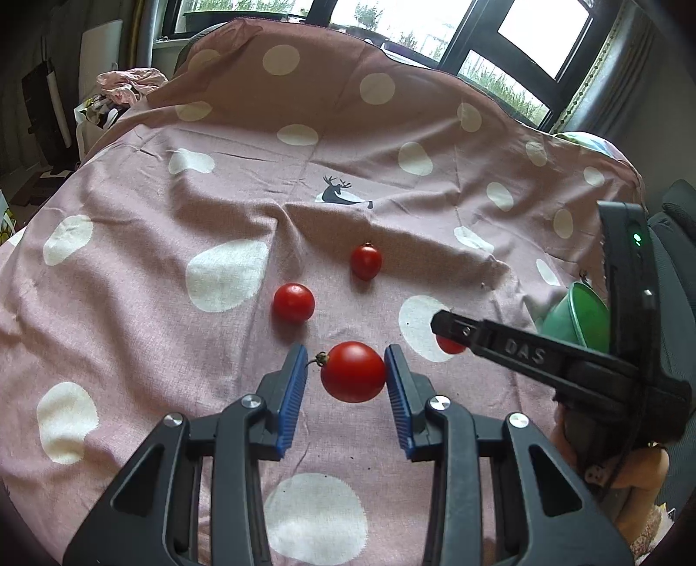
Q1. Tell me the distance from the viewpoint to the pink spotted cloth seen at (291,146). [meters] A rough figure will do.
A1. Approximately 0.35 meters.

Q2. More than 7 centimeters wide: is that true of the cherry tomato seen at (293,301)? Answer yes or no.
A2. No.

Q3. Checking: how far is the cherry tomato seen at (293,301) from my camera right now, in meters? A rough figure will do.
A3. Approximately 0.18 meters.

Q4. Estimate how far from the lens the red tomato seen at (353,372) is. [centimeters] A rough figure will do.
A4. Approximately 10 centimeters.

